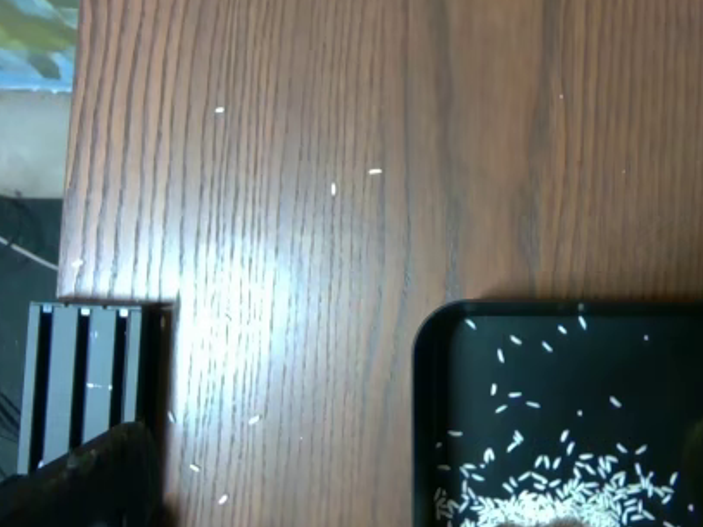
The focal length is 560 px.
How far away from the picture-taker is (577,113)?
11.09 inches

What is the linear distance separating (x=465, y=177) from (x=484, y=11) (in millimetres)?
90

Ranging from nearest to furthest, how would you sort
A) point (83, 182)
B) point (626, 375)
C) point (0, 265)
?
point (626, 375), point (83, 182), point (0, 265)

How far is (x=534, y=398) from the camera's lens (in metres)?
0.279

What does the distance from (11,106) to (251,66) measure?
46.04 inches

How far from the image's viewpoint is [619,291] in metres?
0.277

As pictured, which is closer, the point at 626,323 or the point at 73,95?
the point at 626,323

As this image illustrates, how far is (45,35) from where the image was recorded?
3.118 ft

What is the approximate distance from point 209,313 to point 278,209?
0.218 ft

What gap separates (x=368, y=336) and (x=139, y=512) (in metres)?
0.206

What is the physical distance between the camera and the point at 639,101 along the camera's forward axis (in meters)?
0.277

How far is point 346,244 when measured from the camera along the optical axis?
30.0 centimetres

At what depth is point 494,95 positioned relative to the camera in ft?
0.948

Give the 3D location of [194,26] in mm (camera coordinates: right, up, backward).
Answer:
(-85, 130, -316)

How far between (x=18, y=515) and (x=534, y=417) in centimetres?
25.3

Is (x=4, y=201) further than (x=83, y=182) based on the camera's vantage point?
Yes

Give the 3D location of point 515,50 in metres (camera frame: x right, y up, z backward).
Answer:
(0.087, 0.113, -0.287)

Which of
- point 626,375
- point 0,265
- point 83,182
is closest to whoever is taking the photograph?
point 626,375

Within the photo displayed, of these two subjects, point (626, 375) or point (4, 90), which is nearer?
point (626, 375)

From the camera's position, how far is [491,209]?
0.945ft

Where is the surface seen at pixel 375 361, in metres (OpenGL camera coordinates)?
(0.014, -0.052, -0.297)

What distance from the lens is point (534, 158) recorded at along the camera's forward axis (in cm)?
28.5

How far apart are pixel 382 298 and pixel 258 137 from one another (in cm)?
10.9
